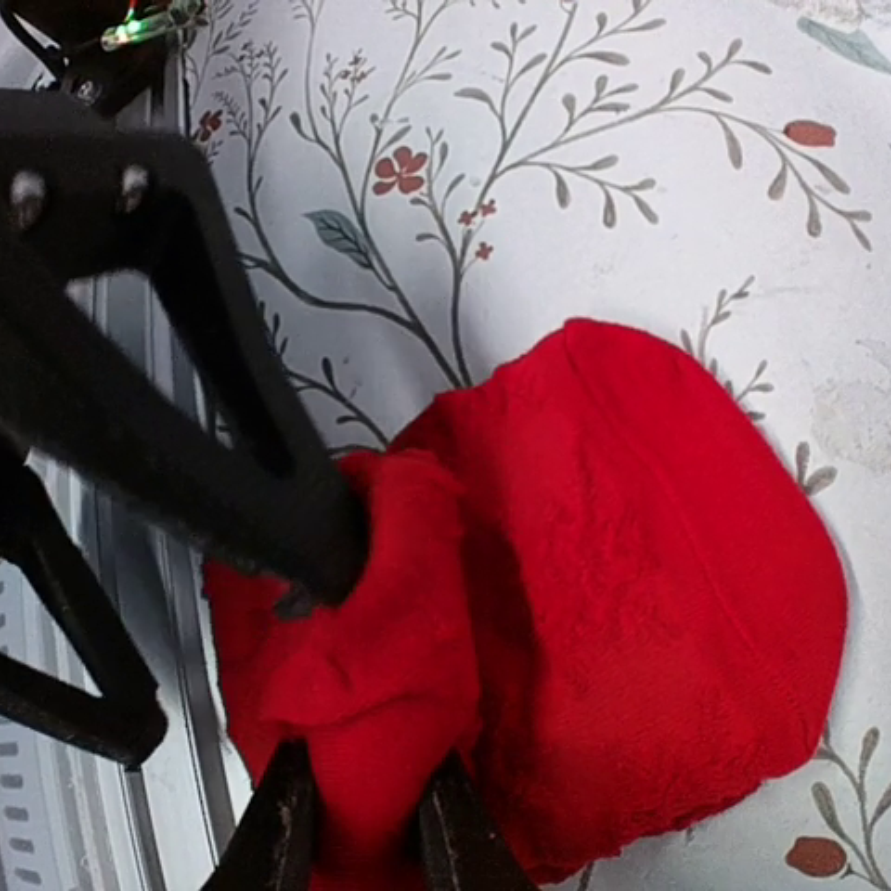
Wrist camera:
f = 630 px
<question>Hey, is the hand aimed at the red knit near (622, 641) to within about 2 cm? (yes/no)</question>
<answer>No.</answer>
